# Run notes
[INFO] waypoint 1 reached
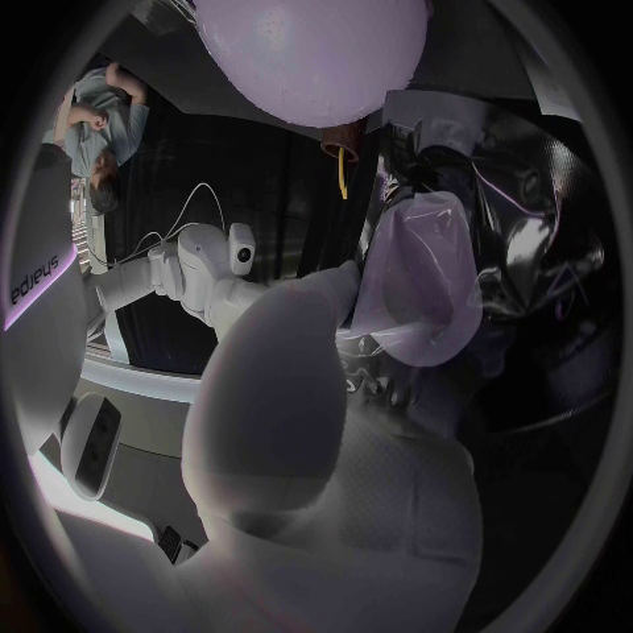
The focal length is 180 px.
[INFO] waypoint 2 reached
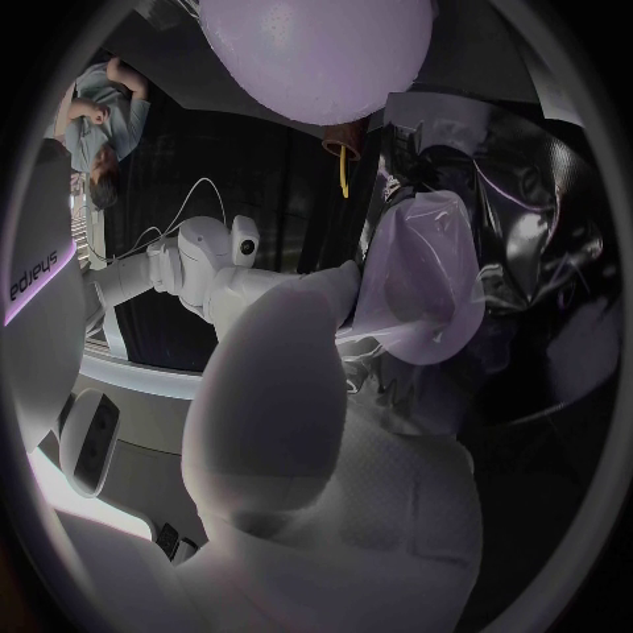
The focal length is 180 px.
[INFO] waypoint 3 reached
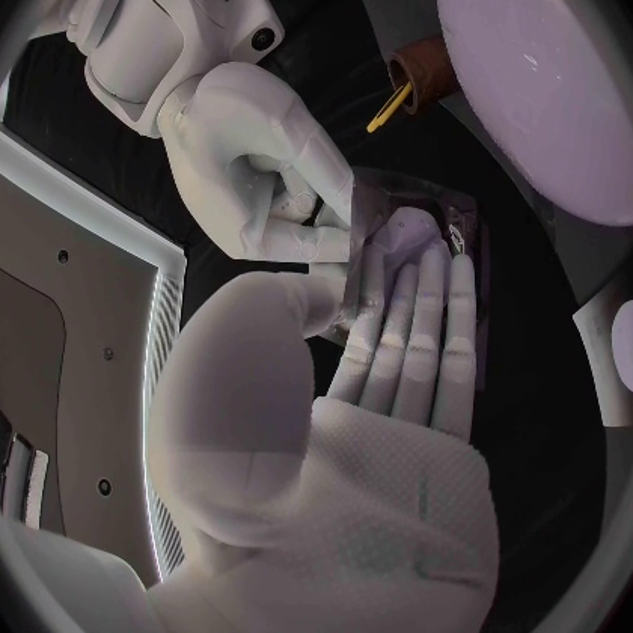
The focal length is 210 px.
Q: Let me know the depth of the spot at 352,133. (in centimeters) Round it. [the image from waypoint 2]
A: 26
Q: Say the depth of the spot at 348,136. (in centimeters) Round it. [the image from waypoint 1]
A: 27
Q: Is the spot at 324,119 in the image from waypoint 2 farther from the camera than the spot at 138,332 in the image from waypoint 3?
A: no
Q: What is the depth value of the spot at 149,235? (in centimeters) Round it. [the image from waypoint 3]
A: 109
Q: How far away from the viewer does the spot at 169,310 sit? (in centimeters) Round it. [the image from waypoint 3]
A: 115
